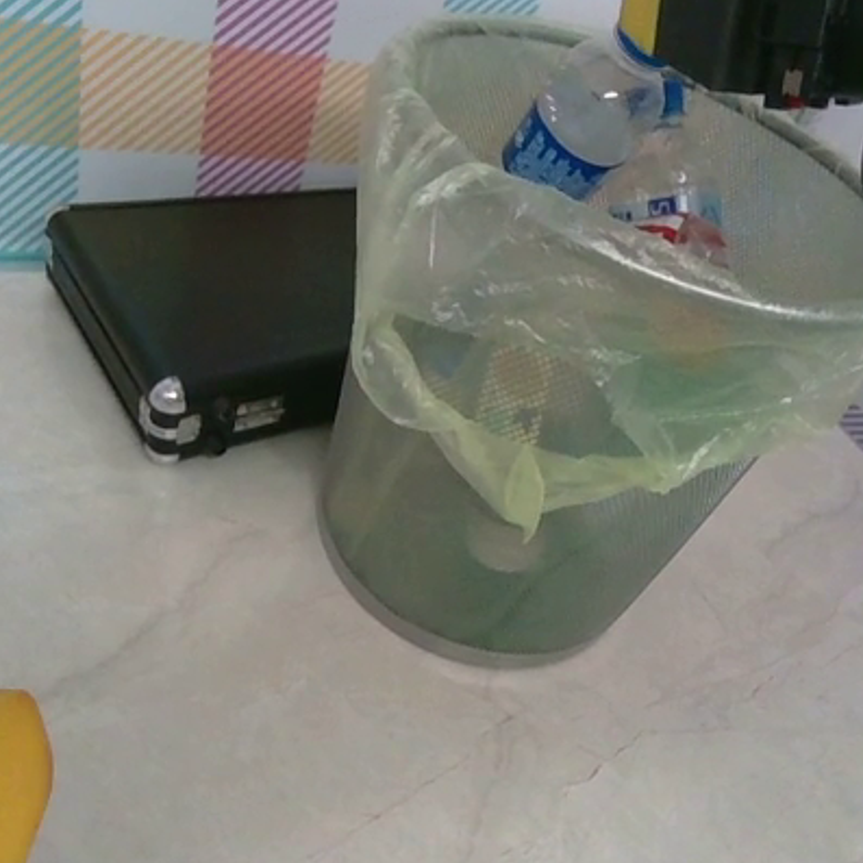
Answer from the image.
Which direction and how far sideways to align the fingertips with the bin at pixel x=501, y=520? Reply in plain English.
About 1.7 cm right, I think.
How far ahead, along the approach direction, is the bin at pixel x=501, y=520 from the gripper fingers? Reply in plain English.
27.5 cm in the pointing direction.
